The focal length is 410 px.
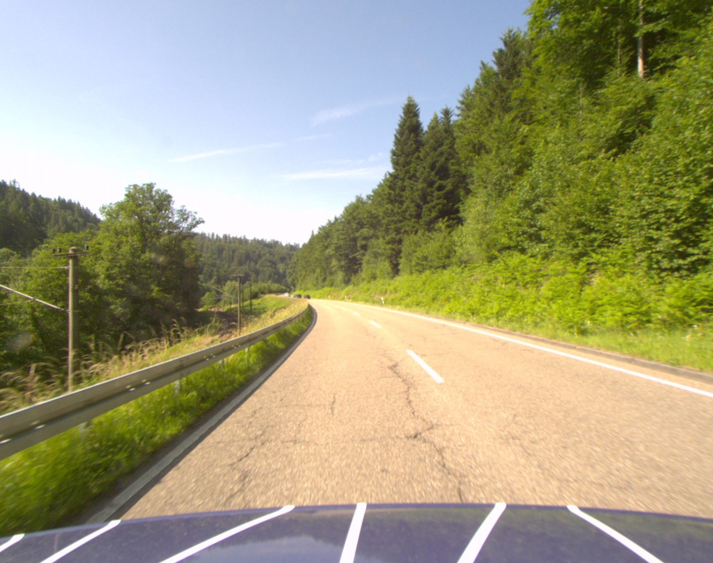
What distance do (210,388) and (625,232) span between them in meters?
13.3

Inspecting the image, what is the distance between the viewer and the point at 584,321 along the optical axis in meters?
11.7

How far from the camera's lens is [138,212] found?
245ft

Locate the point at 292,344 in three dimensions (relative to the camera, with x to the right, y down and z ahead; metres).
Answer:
(-2.19, 2.19, 14.01)

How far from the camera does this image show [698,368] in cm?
656

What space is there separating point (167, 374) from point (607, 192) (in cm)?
1784

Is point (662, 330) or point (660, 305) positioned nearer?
point (662, 330)

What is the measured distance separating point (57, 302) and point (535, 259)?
2098 inches

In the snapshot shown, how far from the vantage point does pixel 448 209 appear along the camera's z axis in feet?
164

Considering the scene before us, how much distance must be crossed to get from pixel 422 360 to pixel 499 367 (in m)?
1.92

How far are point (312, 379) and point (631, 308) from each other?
9.64 m

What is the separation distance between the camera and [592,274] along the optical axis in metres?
16.7

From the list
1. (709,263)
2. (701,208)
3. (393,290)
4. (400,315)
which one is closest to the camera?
(709,263)

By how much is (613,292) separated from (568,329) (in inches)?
146

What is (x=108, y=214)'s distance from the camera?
7948cm

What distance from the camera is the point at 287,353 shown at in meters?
12.3

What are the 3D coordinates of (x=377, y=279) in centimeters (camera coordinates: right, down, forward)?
(355, -20, 7039)

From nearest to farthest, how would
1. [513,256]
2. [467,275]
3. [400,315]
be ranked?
[513,256] → [467,275] → [400,315]

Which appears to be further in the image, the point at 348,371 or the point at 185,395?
the point at 348,371

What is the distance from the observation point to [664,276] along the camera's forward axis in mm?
12122

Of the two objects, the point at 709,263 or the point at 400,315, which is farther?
the point at 400,315

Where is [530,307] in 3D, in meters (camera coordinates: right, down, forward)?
(7.12, 1.09, 16.58)

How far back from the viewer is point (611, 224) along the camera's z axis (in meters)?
15.8
